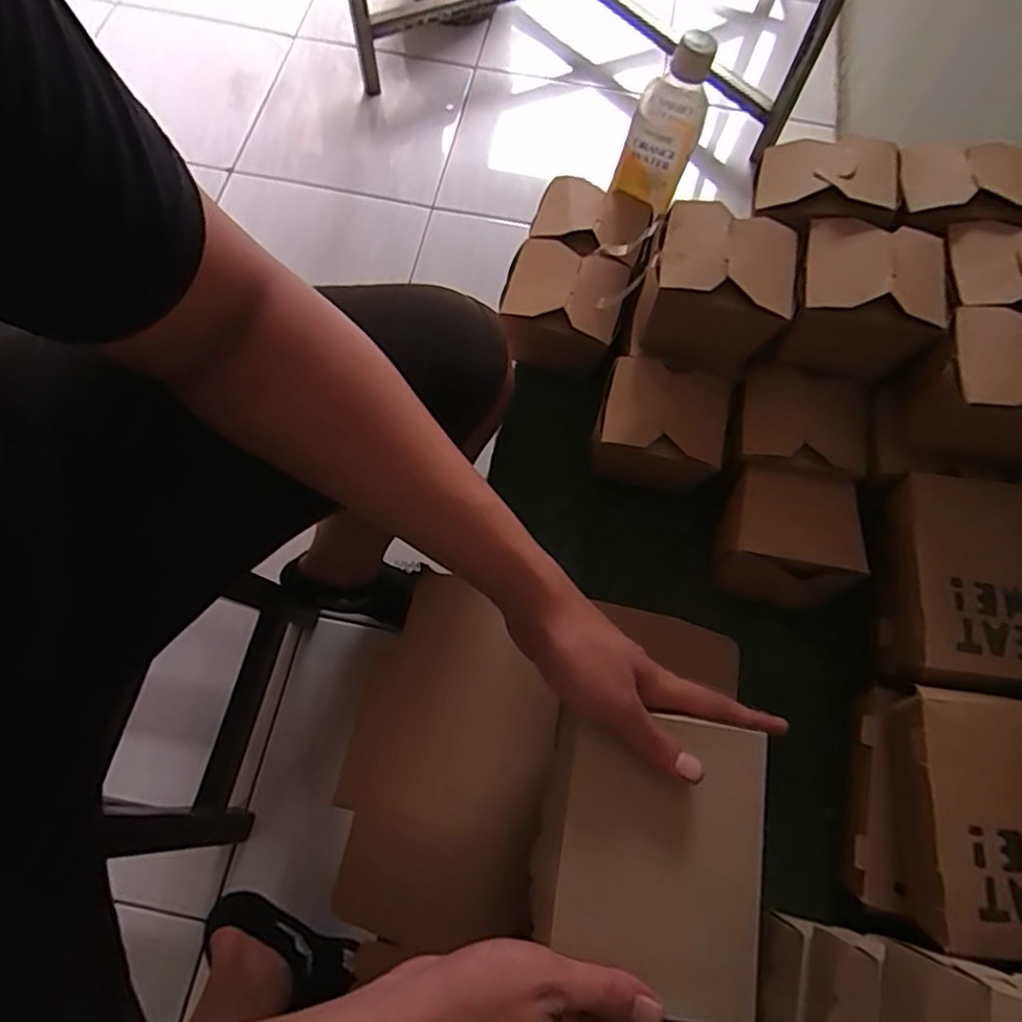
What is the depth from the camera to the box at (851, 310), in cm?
48.3
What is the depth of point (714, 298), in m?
0.453
